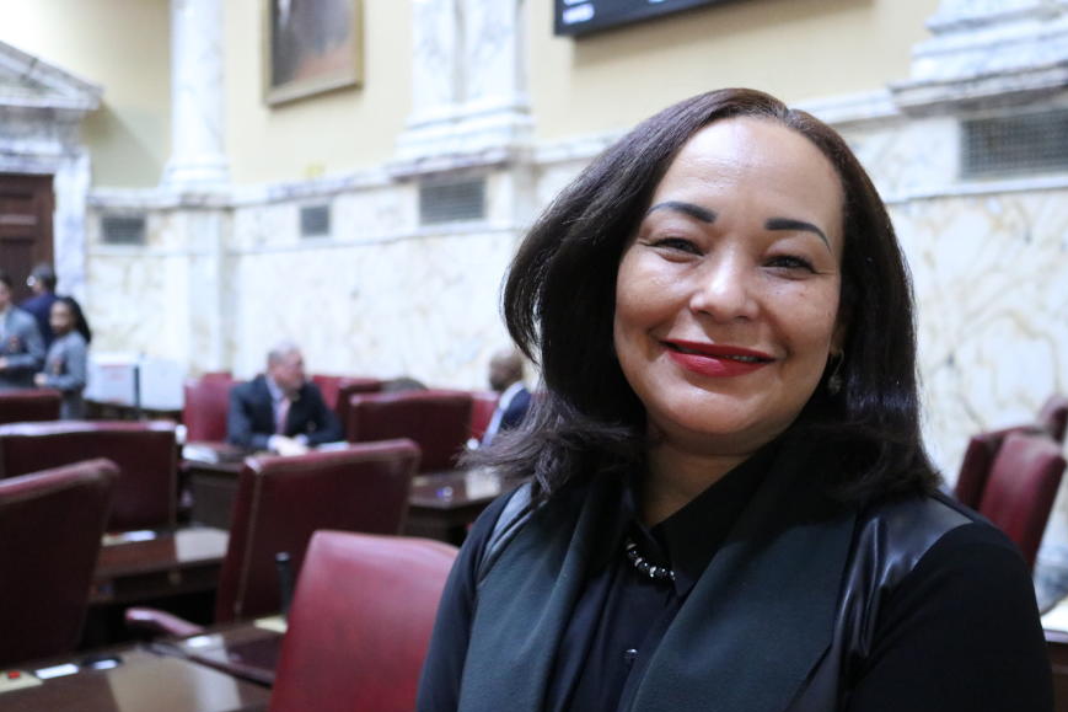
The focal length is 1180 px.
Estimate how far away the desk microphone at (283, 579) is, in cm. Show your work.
Edge pixels: (281, 551), (286, 613)
Physical span across the line of sight ≈ 13.5 cm
Span in pixels = √((286 - 281)² + (613 - 551)²) = 62 px
Depth = focal length × physical span / span in pixels = 1180 × 13.5 / 62 = 256.9 cm
